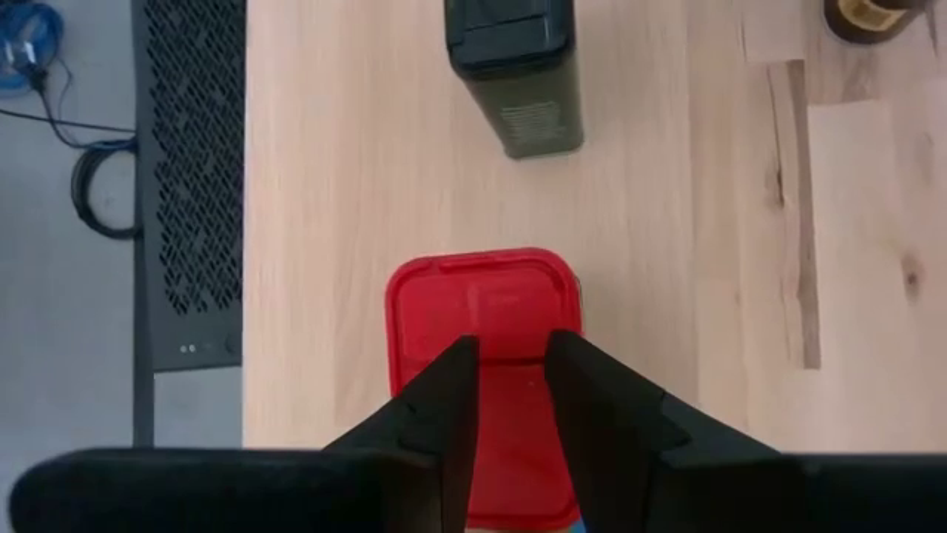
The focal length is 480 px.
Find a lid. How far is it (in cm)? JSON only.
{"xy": [511, 36], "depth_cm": 11.3}
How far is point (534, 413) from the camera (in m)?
0.108
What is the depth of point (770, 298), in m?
0.303
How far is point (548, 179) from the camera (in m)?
0.192
